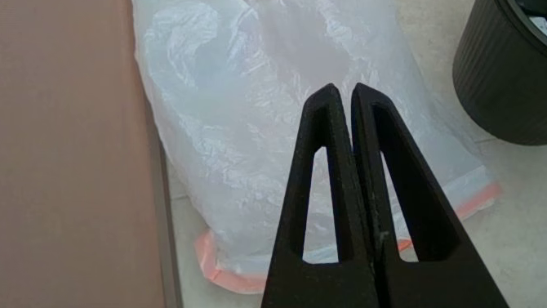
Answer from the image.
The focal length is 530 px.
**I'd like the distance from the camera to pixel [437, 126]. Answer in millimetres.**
613 mm.

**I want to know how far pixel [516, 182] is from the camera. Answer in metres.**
0.676 m.

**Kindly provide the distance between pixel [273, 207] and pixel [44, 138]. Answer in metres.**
0.251 m.

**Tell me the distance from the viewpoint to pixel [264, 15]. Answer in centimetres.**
67.8 cm.

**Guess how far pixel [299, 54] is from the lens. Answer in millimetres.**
648 mm.

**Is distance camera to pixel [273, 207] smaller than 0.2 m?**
No.

